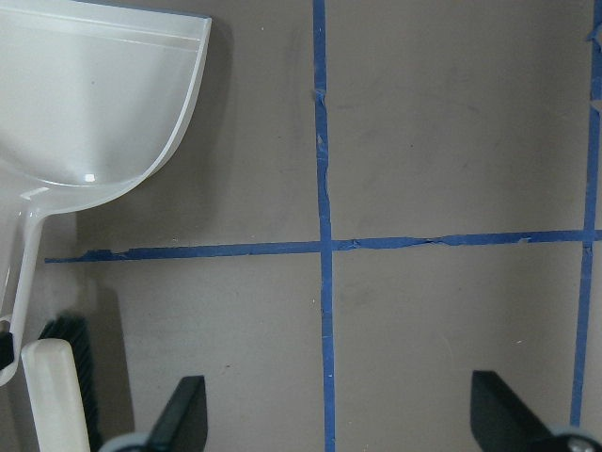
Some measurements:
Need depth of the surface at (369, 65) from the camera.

0.368 meters

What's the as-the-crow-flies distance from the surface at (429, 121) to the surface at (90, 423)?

0.416 meters

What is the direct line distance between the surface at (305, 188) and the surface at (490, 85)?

0.181 meters

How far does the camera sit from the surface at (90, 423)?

0.413 meters

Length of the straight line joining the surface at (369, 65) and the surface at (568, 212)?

0.221 meters

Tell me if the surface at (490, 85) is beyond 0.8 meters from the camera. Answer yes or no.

no

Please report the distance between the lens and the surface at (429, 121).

0.376 meters

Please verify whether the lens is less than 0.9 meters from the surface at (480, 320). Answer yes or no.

yes

